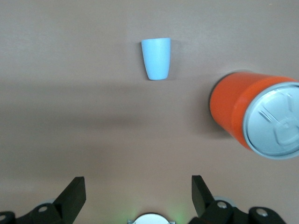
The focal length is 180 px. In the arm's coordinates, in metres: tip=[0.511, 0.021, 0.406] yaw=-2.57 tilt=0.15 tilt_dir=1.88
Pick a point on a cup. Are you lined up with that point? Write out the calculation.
Cup: at (156, 58)
Where the gripper would land: (151, 97)
Offset right in the image ≈ 0.018 m
Offset up in the image ≈ 0.115 m
Image right, in the arm's axes = (cos(yaw), sin(yaw)) = (cos(-2.57), sin(-2.57)) = (-0.841, -0.541)
Image up, in the arm's axes = (-sin(yaw), cos(yaw)) = (0.541, -0.841)
Move = offset right × image right + offset up × image up = 0.018 × (-0.841, -0.541) + 0.115 × (0.541, -0.841) = (0.047, -0.106) m
New position = tip + move = (0.511, 0.021) + (0.047, -0.106) = (0.558, -0.085) m
Length of the move = √(0.047² + (-0.106)²) = 0.116 m
Lined up (within 0.02 m)? 0.116 ≥ 0.02, so no
